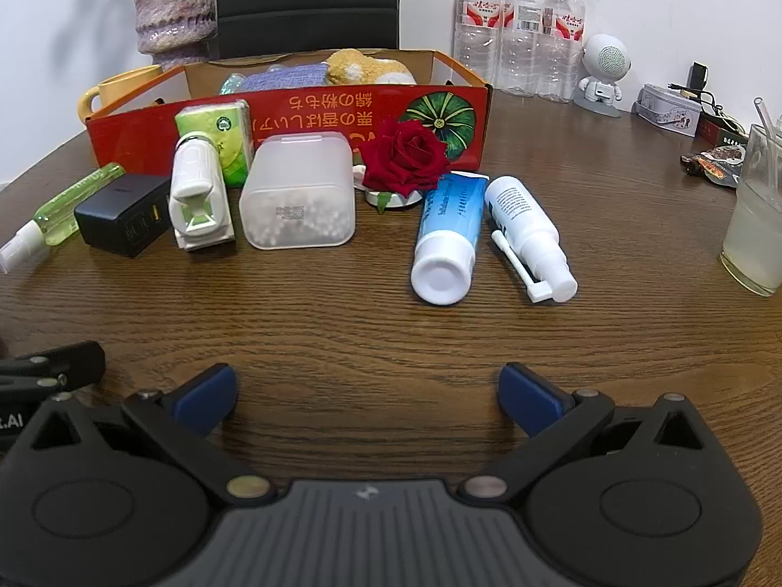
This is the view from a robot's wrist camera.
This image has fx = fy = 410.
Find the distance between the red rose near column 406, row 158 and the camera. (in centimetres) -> I'd estimate 23.5 centimetres.
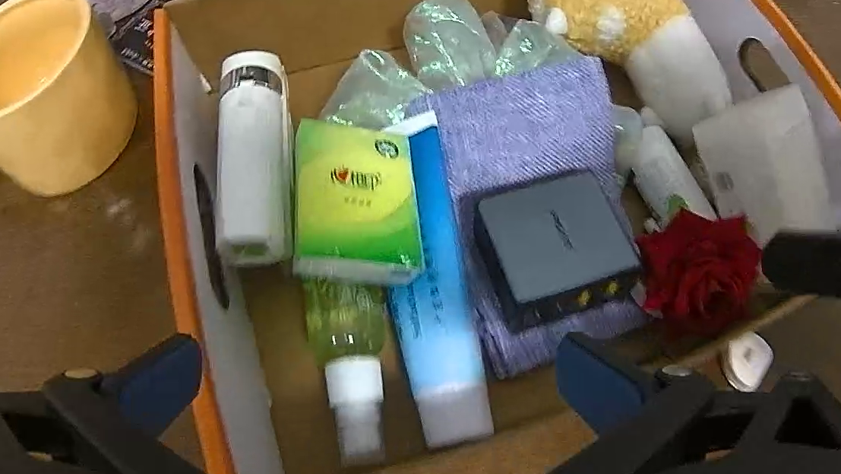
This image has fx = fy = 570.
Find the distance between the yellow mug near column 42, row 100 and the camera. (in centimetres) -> I'd estimate 22.8 centimetres.
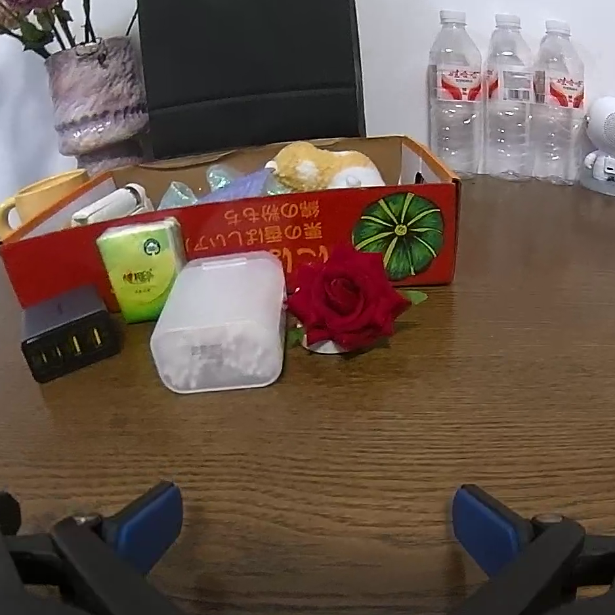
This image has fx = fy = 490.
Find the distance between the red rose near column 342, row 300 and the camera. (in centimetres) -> I'd estimate 24.1 centimetres.
